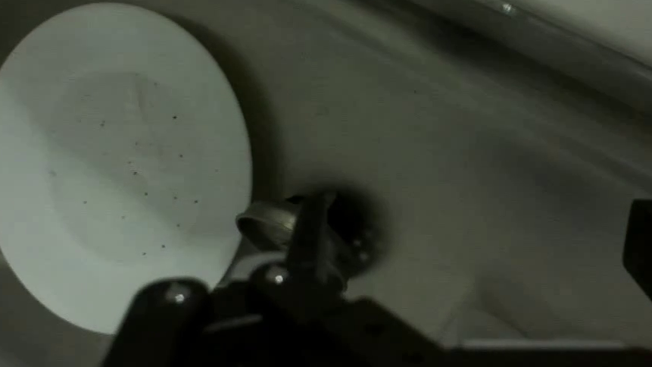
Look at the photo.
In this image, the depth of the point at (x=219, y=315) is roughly 115 millimeters.
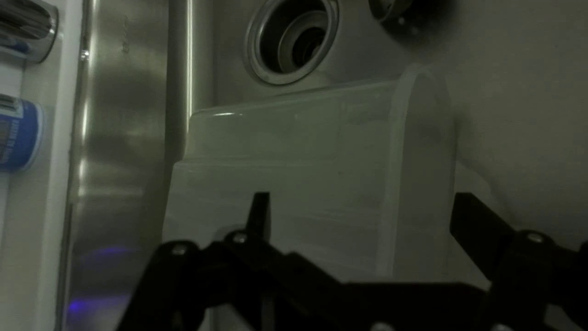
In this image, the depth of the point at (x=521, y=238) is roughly 115 millimeters.
